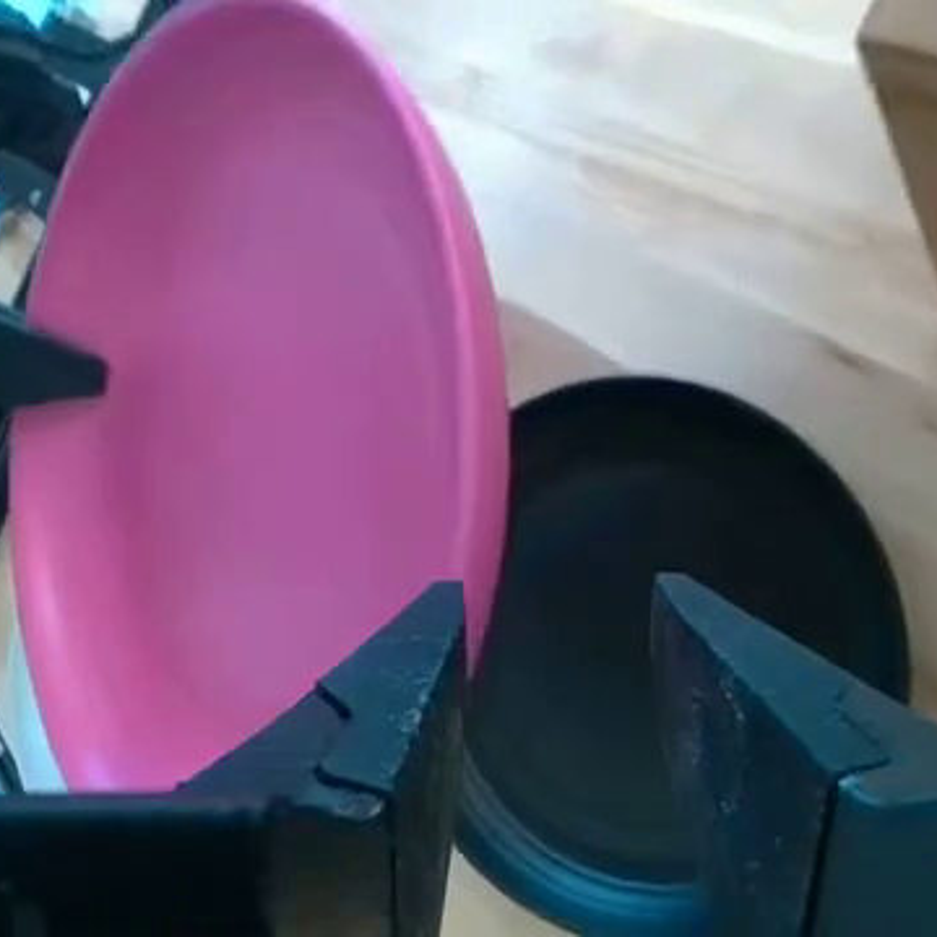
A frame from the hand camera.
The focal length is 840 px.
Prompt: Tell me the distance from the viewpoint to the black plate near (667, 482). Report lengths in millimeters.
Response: 314 mm

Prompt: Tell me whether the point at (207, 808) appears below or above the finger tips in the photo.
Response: Below

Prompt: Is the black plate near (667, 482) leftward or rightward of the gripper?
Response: Right

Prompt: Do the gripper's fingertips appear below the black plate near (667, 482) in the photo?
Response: Yes

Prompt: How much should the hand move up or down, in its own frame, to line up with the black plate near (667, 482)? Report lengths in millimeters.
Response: 59 mm down

